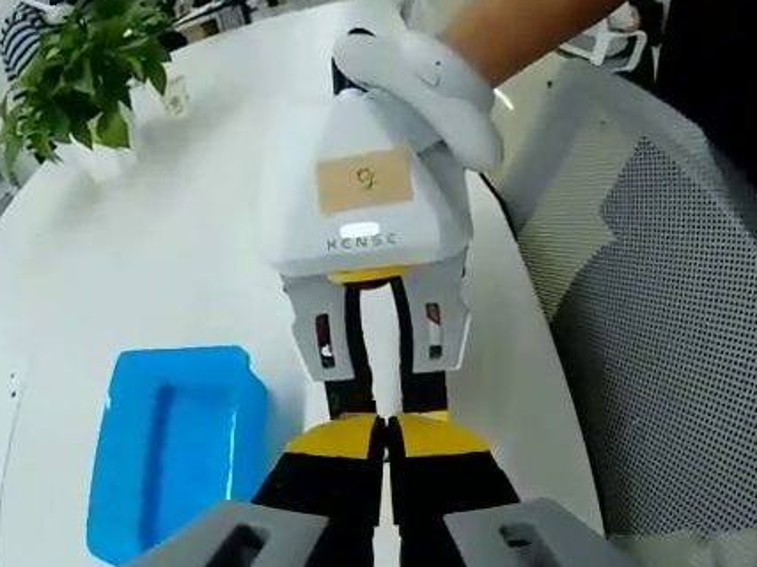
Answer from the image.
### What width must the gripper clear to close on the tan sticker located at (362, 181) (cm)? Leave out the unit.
1.4

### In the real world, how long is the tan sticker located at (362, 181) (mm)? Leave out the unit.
25

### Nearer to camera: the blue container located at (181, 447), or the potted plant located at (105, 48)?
blue container

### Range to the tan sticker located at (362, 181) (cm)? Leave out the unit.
9.9

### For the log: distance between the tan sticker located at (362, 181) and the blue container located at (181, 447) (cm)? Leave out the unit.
26.2

